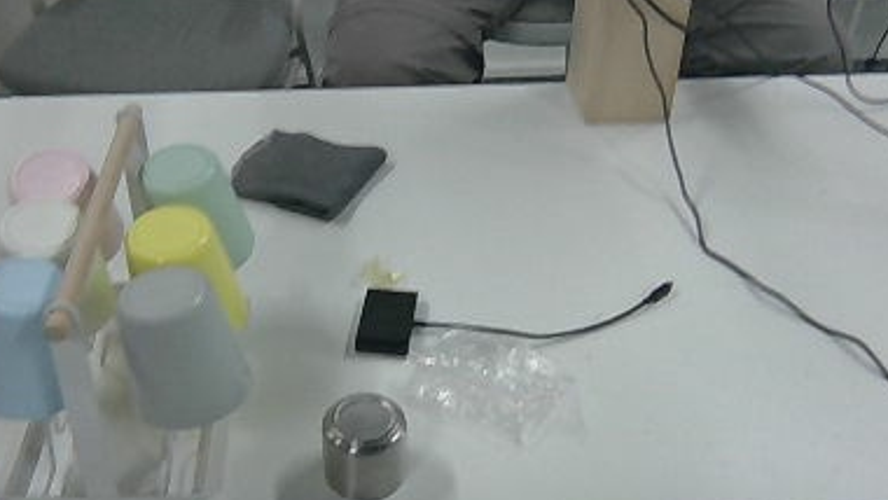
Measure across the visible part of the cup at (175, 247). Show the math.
True size ≈ 8.7 cm
Endpoints: (131, 225), (235, 278)
Apparent size = √((235 − 131)² + (278 − 225)²) = 117 px
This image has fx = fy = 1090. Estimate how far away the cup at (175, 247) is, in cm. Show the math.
Distance = focal length × true size ÷ apparent size = 1090 × 8.7 ÷ 117 = 81.1 cm
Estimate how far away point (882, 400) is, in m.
0.834
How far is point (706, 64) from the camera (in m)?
1.349
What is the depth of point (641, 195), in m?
1.050
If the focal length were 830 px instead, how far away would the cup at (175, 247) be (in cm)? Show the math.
Distance = focal length × true size ÷ apparent size = 830 × 8.7 ÷ 117 = 61.7 cm
